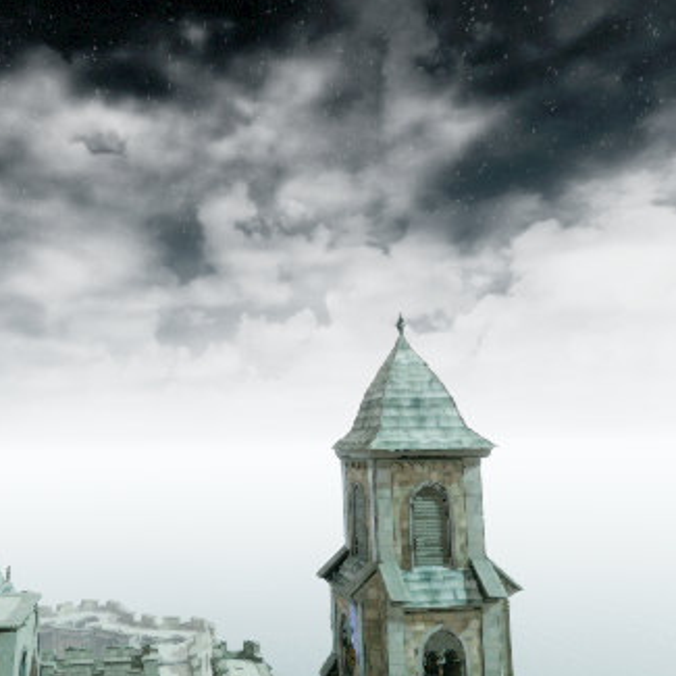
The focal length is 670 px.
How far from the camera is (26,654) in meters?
27.9

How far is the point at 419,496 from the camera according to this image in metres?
30.1

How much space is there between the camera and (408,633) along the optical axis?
91.9ft

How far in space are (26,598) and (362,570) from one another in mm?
16448

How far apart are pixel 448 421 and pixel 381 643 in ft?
33.4

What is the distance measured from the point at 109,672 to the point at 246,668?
35.6ft

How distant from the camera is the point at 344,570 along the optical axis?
105ft

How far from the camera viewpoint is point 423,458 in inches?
1188

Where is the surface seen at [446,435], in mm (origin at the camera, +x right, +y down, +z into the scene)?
(4524, 4760, 30847)

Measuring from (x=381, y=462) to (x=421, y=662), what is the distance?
836 centimetres

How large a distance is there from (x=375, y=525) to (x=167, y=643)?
53469mm

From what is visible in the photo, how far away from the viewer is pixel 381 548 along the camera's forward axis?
29121 mm

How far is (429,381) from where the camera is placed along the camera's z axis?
1269 inches

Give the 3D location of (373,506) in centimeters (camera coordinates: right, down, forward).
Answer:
(135, 779, 2963)

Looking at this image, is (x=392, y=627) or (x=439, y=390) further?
(x=439, y=390)

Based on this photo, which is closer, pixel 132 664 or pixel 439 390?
pixel 439 390

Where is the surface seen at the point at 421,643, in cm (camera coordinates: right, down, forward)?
(329, 1312, 2806)

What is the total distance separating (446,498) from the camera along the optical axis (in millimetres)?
30323

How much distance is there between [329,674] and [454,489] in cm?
1101

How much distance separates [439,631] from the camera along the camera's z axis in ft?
93.6

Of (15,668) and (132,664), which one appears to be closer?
(15,668)
